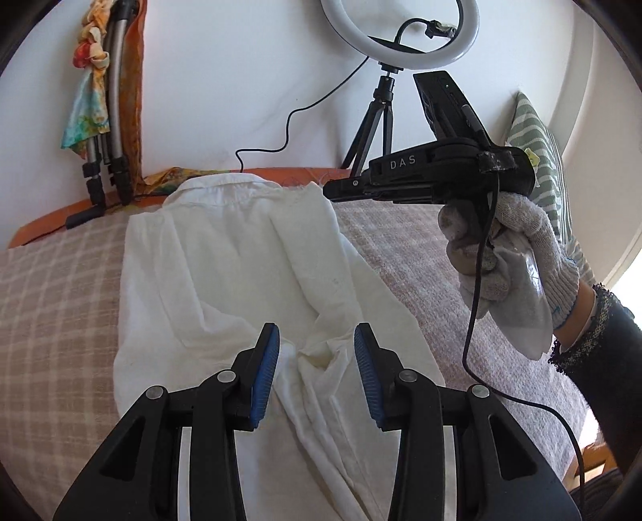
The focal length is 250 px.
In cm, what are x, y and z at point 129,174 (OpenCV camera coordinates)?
(-25.3, -12.3, 24.5)

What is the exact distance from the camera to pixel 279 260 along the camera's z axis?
236mm

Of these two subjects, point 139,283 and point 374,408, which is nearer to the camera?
point 374,408

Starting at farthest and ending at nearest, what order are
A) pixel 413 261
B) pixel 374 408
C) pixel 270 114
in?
pixel 270 114 > pixel 413 261 > pixel 374 408

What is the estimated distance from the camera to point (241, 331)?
164 millimetres

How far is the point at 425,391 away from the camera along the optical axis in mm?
66

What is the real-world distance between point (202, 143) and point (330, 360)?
350 mm

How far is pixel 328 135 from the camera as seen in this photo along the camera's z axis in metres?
0.399

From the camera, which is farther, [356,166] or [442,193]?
[356,166]

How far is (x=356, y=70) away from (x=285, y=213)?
0.847 ft

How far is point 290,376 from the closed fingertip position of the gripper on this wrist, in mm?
34

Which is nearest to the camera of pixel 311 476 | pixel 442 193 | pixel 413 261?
pixel 311 476

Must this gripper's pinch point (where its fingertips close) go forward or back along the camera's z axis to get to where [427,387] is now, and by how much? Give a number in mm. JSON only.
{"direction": "back", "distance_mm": 63}

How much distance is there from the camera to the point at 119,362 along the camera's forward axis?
0.125 m

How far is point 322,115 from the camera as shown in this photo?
36.3 centimetres

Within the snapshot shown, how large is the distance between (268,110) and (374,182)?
0.261 metres

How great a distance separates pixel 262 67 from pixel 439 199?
0.997 ft

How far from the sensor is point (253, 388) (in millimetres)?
73

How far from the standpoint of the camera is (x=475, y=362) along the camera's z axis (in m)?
0.196

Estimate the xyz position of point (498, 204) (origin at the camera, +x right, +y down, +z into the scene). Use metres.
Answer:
(0.122, -0.040, 0.127)

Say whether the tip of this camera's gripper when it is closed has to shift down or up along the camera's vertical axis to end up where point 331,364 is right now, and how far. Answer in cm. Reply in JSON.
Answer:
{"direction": "down", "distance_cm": 2.7}

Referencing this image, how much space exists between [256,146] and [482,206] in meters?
0.343

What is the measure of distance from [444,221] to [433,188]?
0.030 metres

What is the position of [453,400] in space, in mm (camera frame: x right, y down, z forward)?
(45, 45, 63)

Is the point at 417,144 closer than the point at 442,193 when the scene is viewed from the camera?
No

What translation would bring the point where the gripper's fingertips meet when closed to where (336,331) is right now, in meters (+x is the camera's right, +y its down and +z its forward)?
(0.015, 0.012, 0.039)

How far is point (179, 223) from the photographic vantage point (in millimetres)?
237
